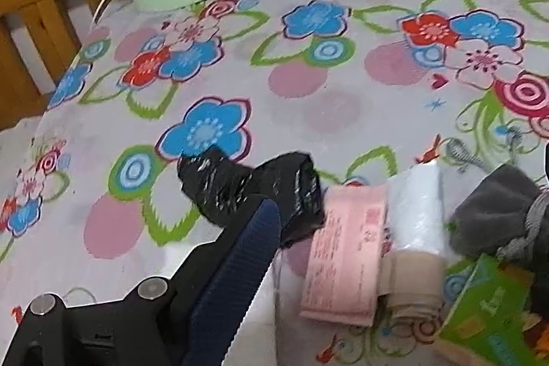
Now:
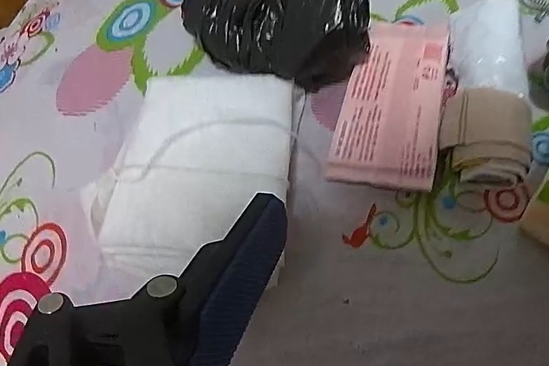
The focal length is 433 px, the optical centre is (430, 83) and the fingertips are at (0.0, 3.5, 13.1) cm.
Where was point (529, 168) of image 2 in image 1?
[440, 308]
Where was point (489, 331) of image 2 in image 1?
out of view
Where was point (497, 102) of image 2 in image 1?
[417, 261]
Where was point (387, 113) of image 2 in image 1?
[339, 271]
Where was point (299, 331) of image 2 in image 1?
out of view
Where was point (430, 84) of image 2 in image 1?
[370, 245]
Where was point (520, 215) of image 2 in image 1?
[435, 339]
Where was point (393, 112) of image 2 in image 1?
[344, 270]
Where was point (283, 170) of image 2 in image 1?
[271, 317]
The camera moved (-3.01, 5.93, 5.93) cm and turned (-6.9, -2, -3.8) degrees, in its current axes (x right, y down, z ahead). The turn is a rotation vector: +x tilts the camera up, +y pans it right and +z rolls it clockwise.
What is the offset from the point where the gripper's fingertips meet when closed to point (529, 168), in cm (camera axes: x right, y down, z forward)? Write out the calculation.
Same point in image 1: (440, 308)
Lens distortion: large, but it has little effect on this depth
Corrected for the turn = (440, 308) rotated by (6.9, 2, 3.8) degrees = (442, 246)
Disparity in x = 442 - 529 = -87 px
Pixels from centre = 442 - 430 = 12 px
Depth = (focal length · move right - pixels from centre · move ahead) / disparity = (433 · (-3.01) - 12 · 5.93) / (-87) = (-1303.33 - 71.16) / (-87) = -1374.49 / (-87) = 15.8 cm
Right of the camera ≈ 3.7 cm
Down from the camera ≈ 3.2 cm
From the fingertips = (right, down, depth) - fingertips = (3.7, 3.2, 15.8) - (0.0, 3.5, 13.1) = (3.7, -0.3, 2.7) cm
Would closing now pinch that exact spot? no
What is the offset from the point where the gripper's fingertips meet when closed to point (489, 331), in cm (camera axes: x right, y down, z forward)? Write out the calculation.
Same point in image 1: out of view, so can't triangulate
Estimated depth ≈ 11.7 cm
Right of the camera ≈ 1.8 cm
Down from the camera ≈ 7.7 cm
From the fingertips = (right, down, depth) - fingertips = (1.8, 7.7, 11.7) - (0.0, 3.5, 13.1) = (1.8, 4.2, -1.4) cm
Would closing now pinch that exact spot? no
